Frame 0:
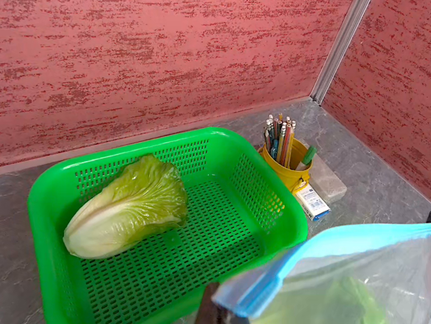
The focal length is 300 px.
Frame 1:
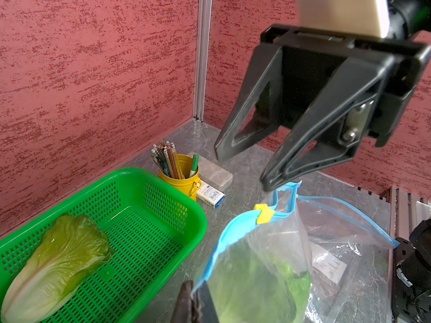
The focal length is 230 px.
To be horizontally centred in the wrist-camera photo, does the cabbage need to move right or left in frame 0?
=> right
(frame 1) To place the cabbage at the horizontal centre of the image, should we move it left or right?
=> right
